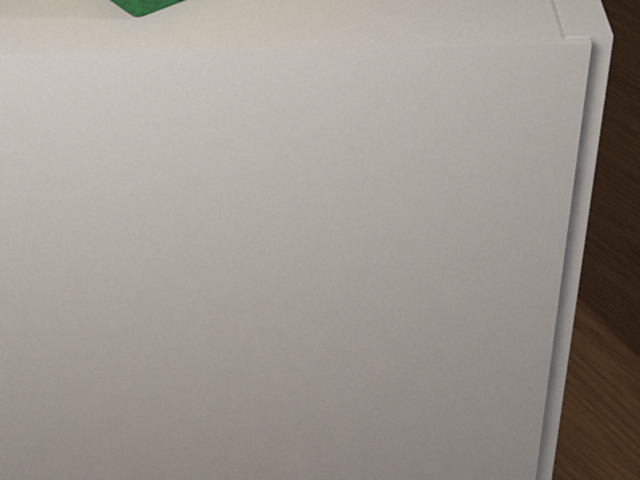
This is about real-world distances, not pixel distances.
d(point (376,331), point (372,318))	0.6 centimetres.
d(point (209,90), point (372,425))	14.7 centimetres.
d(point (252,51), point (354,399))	14.2 centimetres.
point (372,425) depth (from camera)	49.5 centimetres.
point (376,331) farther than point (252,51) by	6.7 centimetres.
